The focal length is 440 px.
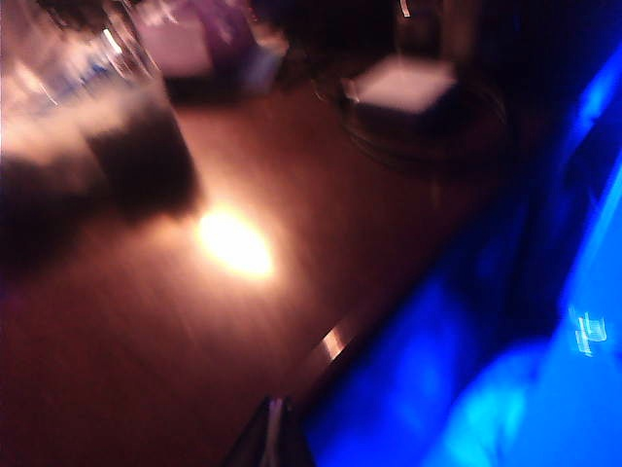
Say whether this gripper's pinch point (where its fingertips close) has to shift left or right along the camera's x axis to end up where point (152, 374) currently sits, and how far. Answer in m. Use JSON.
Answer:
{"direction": "left", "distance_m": 0.080}

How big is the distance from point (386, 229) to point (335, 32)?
1.375 feet

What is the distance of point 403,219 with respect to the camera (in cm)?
31.4

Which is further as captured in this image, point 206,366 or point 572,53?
point 572,53

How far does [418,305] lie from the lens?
281 millimetres

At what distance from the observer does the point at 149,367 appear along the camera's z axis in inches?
9.57

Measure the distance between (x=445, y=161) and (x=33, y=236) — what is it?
1.109 ft

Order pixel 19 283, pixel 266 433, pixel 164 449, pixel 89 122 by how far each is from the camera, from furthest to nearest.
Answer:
pixel 89 122
pixel 19 283
pixel 164 449
pixel 266 433

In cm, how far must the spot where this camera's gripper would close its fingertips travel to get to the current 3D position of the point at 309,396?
13.2

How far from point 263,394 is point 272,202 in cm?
16.4

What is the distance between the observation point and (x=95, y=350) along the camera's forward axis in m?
0.257

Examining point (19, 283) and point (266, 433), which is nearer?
point (266, 433)

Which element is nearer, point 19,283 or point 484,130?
point 19,283

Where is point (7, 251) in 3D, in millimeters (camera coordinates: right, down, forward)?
(-243, 15, 348)

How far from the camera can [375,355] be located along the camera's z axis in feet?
0.830

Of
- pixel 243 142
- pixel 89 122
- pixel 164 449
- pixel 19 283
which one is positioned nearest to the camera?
pixel 164 449

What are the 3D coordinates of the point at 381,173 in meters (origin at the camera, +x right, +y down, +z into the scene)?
(0.053, -0.048, 0.360)

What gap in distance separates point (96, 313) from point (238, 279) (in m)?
0.090

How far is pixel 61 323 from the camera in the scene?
277 millimetres

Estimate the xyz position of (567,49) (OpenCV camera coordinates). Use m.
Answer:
(0.270, -0.197, 0.478)

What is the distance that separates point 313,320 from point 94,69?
0.976ft

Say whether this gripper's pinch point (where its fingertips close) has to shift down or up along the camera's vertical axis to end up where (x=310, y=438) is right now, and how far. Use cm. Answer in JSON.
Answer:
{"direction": "down", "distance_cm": 6.6}

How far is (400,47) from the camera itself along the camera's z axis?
1.678ft

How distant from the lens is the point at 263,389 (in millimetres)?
224

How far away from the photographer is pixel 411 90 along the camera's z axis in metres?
0.404

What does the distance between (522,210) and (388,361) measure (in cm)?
20.1

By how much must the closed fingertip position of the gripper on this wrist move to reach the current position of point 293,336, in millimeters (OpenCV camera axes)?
(-4, 21, 151)
